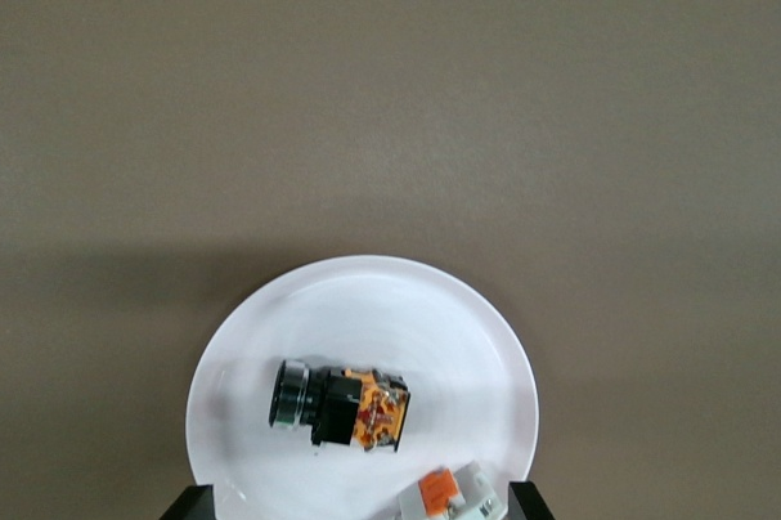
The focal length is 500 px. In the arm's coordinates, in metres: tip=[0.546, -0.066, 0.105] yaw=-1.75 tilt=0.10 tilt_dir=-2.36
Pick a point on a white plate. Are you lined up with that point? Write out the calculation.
White plate: pixel (297, 502)
Going straight down, the gripper lands at: (356, 405)
Gap right in the image ≈ -0.035 m
Gap up in the image ≈ -0.067 m
Image right, in the arm's axes = (cos(yaw), sin(yaw)) = (cos(-1.75), sin(-1.75)) = (-0.178, -0.984)
Image up, in the arm's axes = (-sin(yaw), cos(yaw)) = (0.984, -0.178)
Move = gap right × image right + gap up × image up = -0.035 × (-0.178, -0.984) + (-0.067) × (0.984, -0.178) = (-0.060, 0.046) m
Goal = tip + move = (0.546, -0.066) + (-0.060, 0.046) = (0.486, -0.020) m
Length of the move = √((-0.060)² + 0.046²) = 0.076 m
Lined up (within 0.02 m)? 0.076 ≥ 0.02, so no
